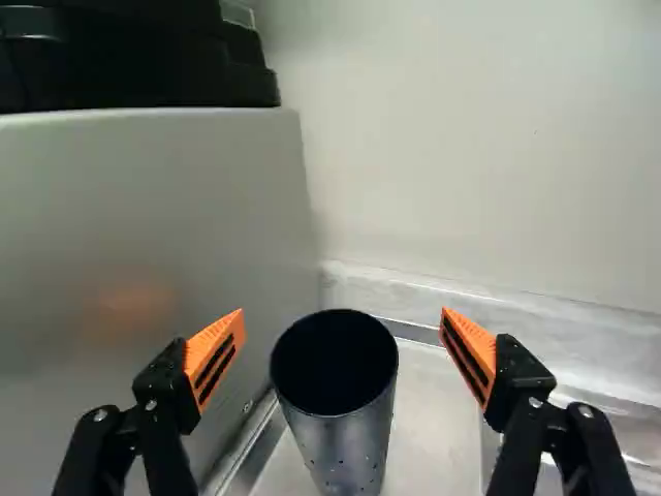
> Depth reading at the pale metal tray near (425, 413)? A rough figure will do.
The camera's distance to the pale metal tray near (425, 413) comes out to 11 inches.
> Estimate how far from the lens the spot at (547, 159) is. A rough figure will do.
The z-distance from the camera to the spot at (547, 159) is 10 inches.
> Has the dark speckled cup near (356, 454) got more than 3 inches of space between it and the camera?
yes
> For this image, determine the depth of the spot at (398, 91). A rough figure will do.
The camera is separated from the spot at (398, 91) by 11 inches.
